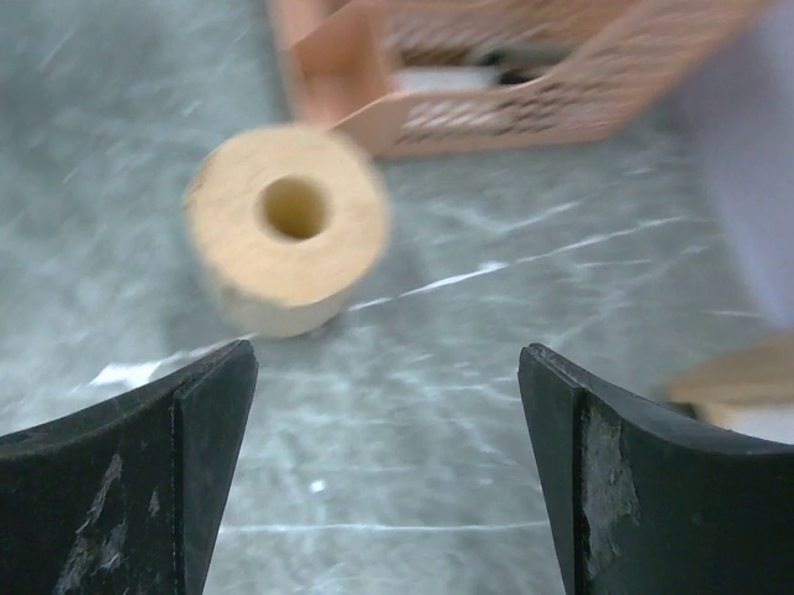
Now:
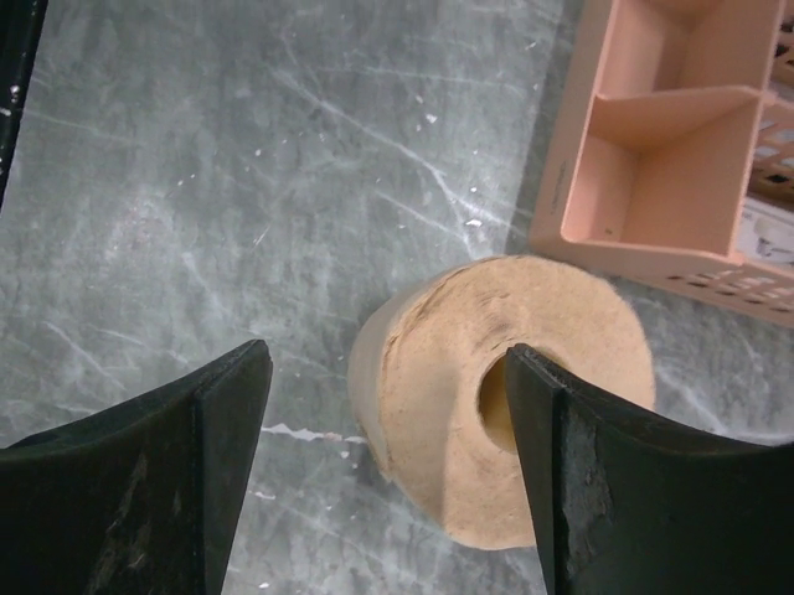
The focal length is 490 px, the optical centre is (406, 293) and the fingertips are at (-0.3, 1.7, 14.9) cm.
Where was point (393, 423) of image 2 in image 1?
[210, 250]
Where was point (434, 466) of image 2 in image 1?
[254, 264]
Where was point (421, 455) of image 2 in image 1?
[241, 261]
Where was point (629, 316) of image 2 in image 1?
[334, 141]
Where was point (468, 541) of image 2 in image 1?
[299, 299]
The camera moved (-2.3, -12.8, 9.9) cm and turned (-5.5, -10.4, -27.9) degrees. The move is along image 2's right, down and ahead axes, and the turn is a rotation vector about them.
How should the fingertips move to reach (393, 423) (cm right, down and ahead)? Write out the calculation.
Same point in image 1: (210, 250)
Lens distortion: small
With the camera's turn undone = (210, 250) rotated by (5.5, 10.4, 27.9) degrees = (353, 143)
Shift in y = 143 - 423 = -280 px
Pixels from centre = 143 - 293 = -150 px
Depth = (focal length * move down - pixels from centre * move ahead) / shift = (490 * (-12.8) - (-150) * 9.9) / (-280) = (-6272 - (-1485)) / (-280) = -4787 / (-280) = 17.1 cm
Right of the camera = (x - centre x) * depth / focal length = (393 - 406) * 17.1 / 490 = -0.5 cm
Down from the camera = (y - centre y) * depth / focal length = (423 - 293) * 17.1 / 490 = 4.5 cm
From the fingertips = (right, down, depth) - fingertips = (-0.5, 4.5, 17.1) - (-0.3, 1.7, 14.9) = (-0.2, 2.8, 2.2) cm
Between the fingers? no
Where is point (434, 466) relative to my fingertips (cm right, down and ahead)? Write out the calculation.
Same point in image 1: (254, 264)
Lens distortion: small
With the camera's turn undone = (254, 264) rotated by (5.5, 10.4, 27.9) degrees = (384, 174)
Shift in y = 174 - 466 = -292 px
Pixels from centre = 174 - 293 = -119 px
Depth = (focal length * move down - pixels from centre * move ahead) / shift = (490 * (-12.8) - (-119) * 9.9) / (-292) = (-6272 - (-1178.1)) / (-292) = -5093.9 / (-292) = 17.4 cm
Right of the camera = (x - centre x) * depth / focal length = (434 - 406) * 17.4 / 490 = 1.0 cm
Down from the camera = (y - centre y) * depth / focal length = (466 - 293) * 17.4 / 490 = 6.1 cm
From the fingertips = (right, down, depth) - fingertips = (1.0, 6.1, 17.4) - (-0.3, 1.7, 14.9) = (1.3, 4.4, 2.5) cm
Between the fingers? no
